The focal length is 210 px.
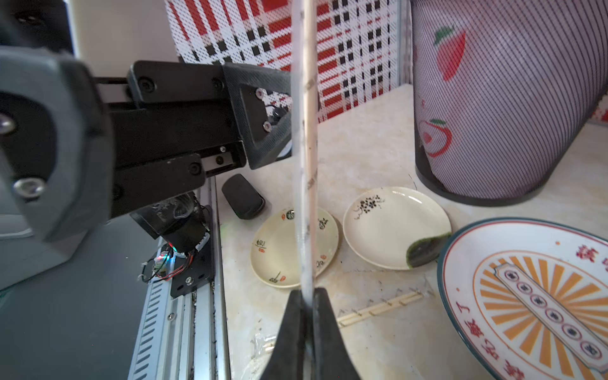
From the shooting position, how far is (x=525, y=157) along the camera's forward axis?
272 millimetres

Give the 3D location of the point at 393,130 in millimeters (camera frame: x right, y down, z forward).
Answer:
(229, -138, 560)

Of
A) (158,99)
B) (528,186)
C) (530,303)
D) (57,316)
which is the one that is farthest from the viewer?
(57,316)

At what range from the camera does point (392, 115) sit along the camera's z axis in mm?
622

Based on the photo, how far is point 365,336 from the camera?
0.25 m

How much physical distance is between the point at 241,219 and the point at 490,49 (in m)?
0.45

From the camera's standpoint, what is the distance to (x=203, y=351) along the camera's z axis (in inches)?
10.91

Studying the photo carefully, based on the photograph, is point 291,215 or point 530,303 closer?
point 530,303

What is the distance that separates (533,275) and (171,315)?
478 mm

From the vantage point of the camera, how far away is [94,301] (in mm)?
381

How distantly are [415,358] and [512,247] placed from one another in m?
0.18

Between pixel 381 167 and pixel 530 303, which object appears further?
pixel 381 167

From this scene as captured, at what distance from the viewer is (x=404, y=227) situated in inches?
13.25

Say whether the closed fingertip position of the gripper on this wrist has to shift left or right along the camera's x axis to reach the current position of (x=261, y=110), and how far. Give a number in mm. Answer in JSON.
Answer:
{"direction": "left", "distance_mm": 32}

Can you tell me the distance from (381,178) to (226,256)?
0.33 meters

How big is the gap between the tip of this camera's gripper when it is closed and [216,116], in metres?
0.12

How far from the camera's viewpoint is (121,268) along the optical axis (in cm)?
42.6

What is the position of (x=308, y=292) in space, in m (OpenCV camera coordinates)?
(0.001, 0.041, 0.089)

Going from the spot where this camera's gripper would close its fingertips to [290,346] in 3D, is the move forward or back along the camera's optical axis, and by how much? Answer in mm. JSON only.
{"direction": "back", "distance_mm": 28}

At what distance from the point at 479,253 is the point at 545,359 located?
106 millimetres

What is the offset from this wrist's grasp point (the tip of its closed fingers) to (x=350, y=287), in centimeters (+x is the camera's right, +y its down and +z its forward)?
(6.0, 7.7, 19.6)

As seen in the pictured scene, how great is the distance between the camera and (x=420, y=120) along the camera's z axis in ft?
1.11

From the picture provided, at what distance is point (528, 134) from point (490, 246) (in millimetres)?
135

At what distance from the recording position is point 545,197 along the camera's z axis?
12.42 inches

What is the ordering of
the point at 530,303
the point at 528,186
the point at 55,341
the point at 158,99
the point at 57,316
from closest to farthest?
the point at 158,99
the point at 530,303
the point at 528,186
the point at 55,341
the point at 57,316

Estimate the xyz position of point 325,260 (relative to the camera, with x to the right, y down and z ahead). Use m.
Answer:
(0.029, 0.103, 0.321)
